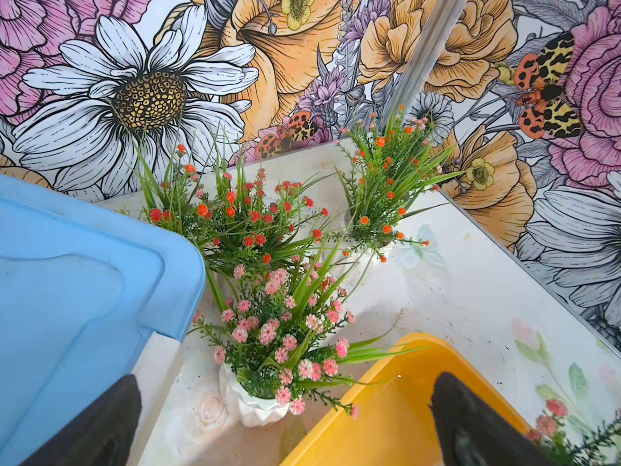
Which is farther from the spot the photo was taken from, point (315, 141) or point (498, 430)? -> point (315, 141)
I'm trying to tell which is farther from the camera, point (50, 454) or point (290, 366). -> point (290, 366)
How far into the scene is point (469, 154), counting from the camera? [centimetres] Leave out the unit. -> 67.8
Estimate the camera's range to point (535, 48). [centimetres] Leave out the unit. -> 53.2
